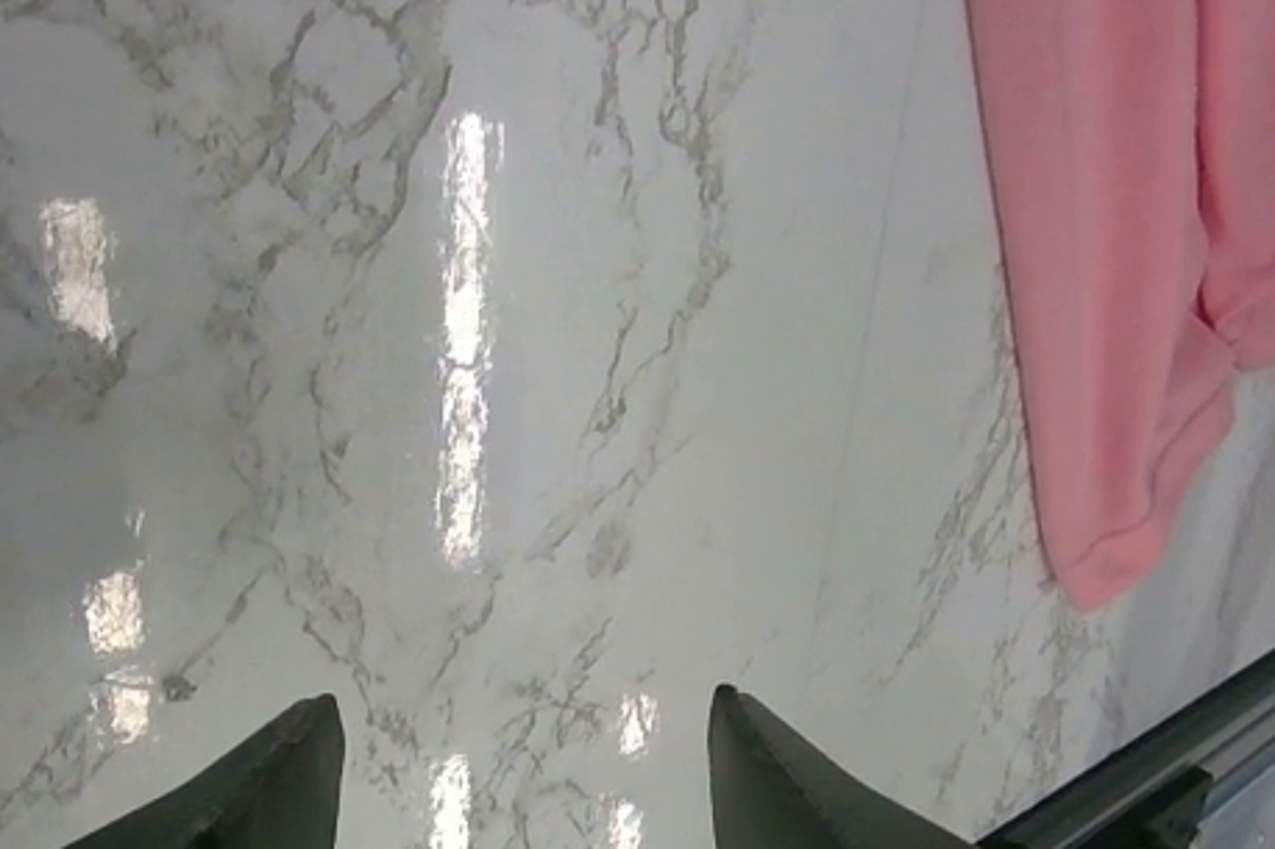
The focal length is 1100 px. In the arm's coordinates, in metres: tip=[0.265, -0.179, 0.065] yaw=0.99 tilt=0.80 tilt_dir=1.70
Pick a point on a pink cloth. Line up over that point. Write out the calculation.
Pink cloth: at (1167, 54)
Where the gripper would land: (320, 591)
Offset right in the picture ≈ 0.256 m
Offset up in the picture ≈ 0.094 m
Picture right, in the arm's axes = (cos(yaw), sin(yaw)) = (cos(0.99), sin(0.99)) = (0.549, 0.836)
Picture up, in the arm's axes = (-sin(yaw), cos(yaw)) = (-0.836, 0.549)
Move = offset right × picture right + offset up × picture up = 0.256 × (0.549, 0.836) + 0.094 × (-0.836, 0.549) = (0.062, 0.266) m
Goal = tip + move = (0.265, -0.179) + (0.062, 0.266) = (0.327, 0.087) m
Distance to move = √(0.062² + 0.266²) = 0.273 m
Already lined up (within 0.02 m)? 0.273 ≥ 0.02, so no
